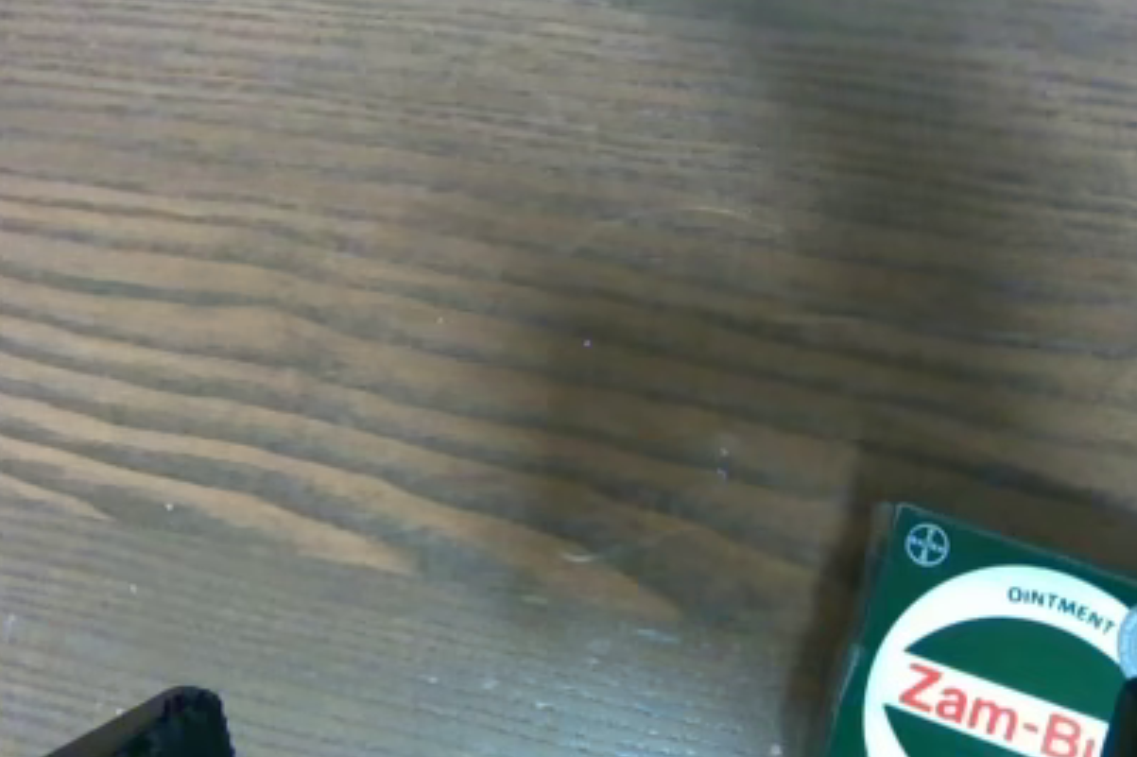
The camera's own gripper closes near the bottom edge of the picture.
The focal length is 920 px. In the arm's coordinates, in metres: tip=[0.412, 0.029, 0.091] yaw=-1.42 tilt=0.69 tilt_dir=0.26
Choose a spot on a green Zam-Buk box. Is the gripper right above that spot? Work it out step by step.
Green Zam-Buk box: at (1007, 633)
Spot straight below the gripper: (680, 680)
Error right in the picture: about 0.059 m
Error up in the picture: about 0.010 m
Picture right, in the arm's axes = (cos(yaw), sin(yaw)) = (cos(-1.42), sin(-1.42)) = (0.150, -0.989)
Picture up, in the arm's axes = (-sin(yaw), cos(yaw)) = (0.989, 0.150)
Move = error right * picture right + error up * picture up = 0.059 * (0.150, -0.989) + 0.010 * (0.989, 0.150) = (0.019, -0.057) m
New position = tip + move = (0.412, 0.029) + (0.019, -0.057) = (0.431, -0.028) m
Distance to move = sqrt(0.019^2 + (-0.057)^2) = 0.060 m
Lined up (within 0.02 m)? 0.060 >= 0.02, so no
